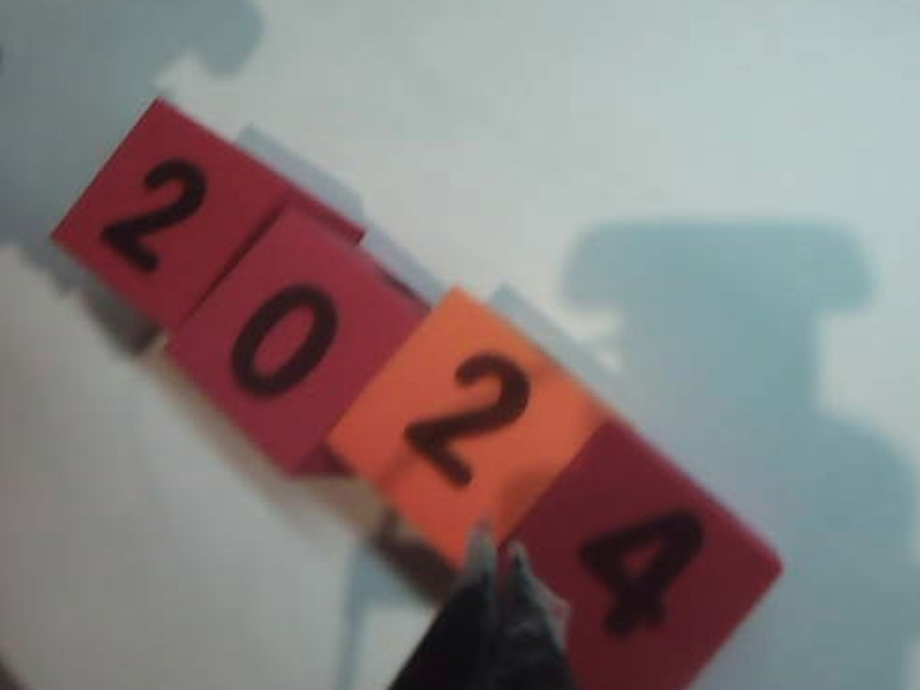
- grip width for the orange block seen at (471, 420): 5 cm
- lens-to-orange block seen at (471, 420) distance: 20 cm
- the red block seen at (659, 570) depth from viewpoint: 19 cm
